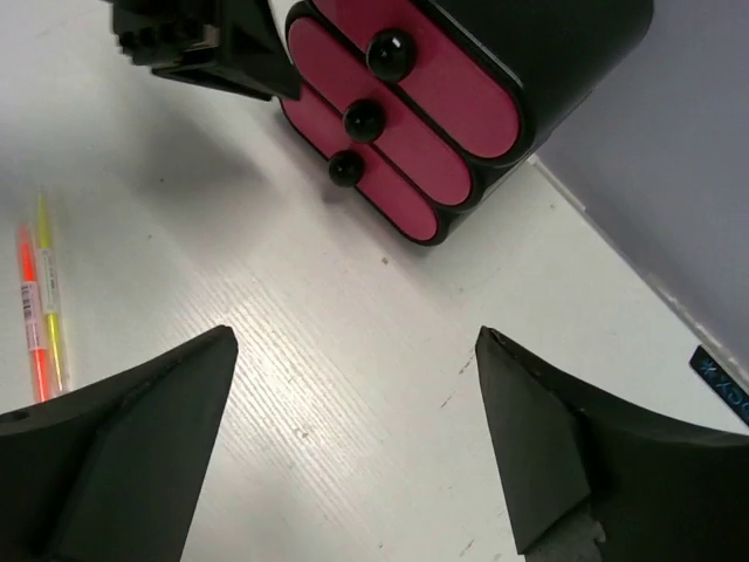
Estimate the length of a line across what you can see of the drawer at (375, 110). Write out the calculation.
Real size ≈ 18.1 cm
Endpoints: (289, 28), (468, 198)
Size in pixels = √((468 − 289)² + (198 − 28)²) = 247 px
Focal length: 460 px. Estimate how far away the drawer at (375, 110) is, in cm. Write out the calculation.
Depth = focal length × real size ÷ size in pixels = 460 × 18.1 ÷ 247 = 33.7 cm
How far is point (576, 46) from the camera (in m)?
0.291
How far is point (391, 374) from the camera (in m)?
0.360
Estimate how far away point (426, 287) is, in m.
0.399
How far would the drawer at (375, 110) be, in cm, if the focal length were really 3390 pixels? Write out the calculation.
Depth = focal length × real size ÷ size in pixels = 3390 × 18.1 ÷ 247 = 248.4 cm
